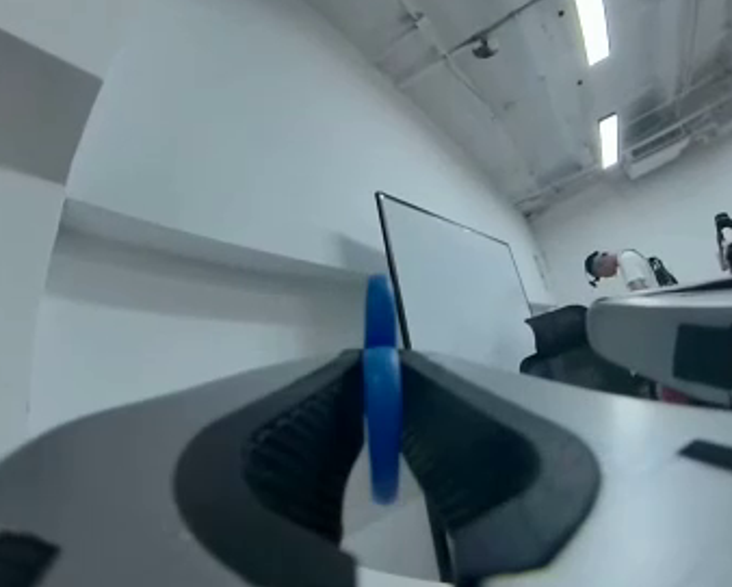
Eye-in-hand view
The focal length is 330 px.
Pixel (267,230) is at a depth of 32.9 in.
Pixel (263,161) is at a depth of 34.8 in.
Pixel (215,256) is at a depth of 31.7 in.
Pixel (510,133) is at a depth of 121.4 in.
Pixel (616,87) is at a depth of 102.4 in.
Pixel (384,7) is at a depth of 56.4 in.
